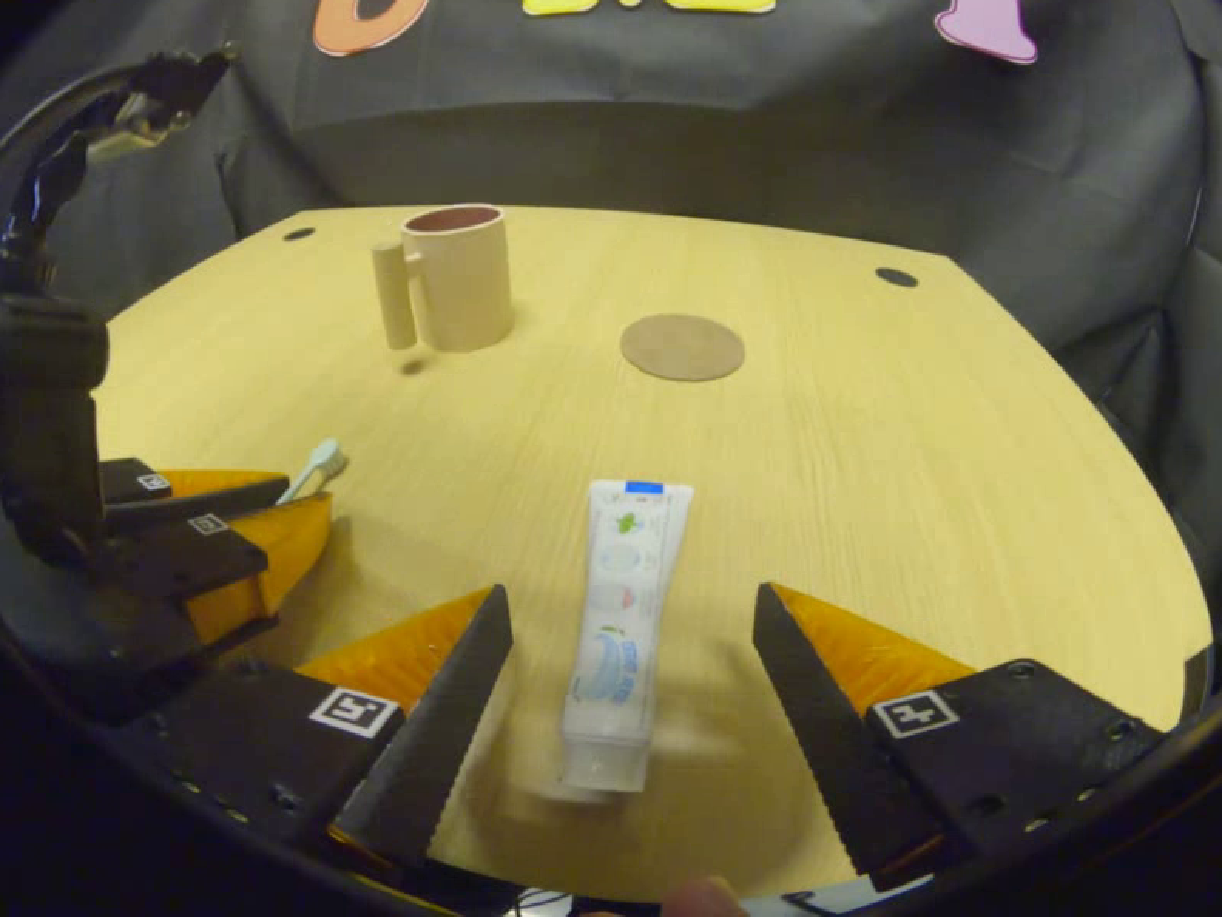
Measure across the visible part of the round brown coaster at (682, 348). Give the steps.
Physical size: about 9.1 cm
Edges: (621, 348), (744, 348)
Apparent size = 744 - 621 = 123 px
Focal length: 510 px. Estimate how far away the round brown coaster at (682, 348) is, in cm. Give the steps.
Distance from the camera = focal length * physical size / apparent size = 510 * 9.1 / 123 = 37.7 cm
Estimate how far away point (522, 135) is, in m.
0.616
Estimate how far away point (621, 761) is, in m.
0.128
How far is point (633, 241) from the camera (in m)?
0.565
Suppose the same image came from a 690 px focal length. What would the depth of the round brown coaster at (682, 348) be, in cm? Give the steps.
Distance from the camera = focal length * physical size / apparent size = 690 * 9.1 / 123 = 51.0 cm
